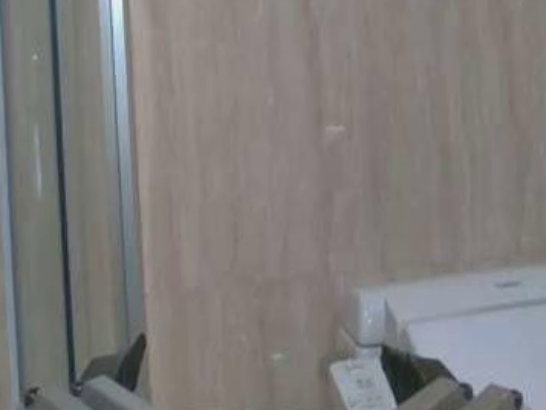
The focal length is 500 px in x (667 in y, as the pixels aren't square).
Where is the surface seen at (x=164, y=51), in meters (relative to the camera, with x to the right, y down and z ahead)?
(-0.224, -0.236, 1.012)

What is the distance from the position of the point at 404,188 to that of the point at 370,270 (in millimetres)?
146

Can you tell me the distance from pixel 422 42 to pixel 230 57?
0.412 metres

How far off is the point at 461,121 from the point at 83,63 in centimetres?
76.8

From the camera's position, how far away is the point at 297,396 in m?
0.989

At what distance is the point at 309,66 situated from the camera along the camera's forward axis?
1.047 m

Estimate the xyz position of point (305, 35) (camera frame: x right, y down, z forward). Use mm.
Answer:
(66, -266, 1051)

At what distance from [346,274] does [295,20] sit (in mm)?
409

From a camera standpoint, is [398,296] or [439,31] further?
[439,31]

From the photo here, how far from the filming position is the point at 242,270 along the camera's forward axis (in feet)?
3.272

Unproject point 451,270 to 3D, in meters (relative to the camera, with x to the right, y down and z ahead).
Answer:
(0.366, 0.100, 1.047)

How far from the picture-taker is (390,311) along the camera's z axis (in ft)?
2.575

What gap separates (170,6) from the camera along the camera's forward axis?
1017mm

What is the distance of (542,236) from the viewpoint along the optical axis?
1.079 m

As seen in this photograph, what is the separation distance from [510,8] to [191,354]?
87.5 centimetres

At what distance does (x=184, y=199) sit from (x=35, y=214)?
0.469m

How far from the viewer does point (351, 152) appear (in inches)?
41.06

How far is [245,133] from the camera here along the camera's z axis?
1020 mm

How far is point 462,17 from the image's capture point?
1097 mm
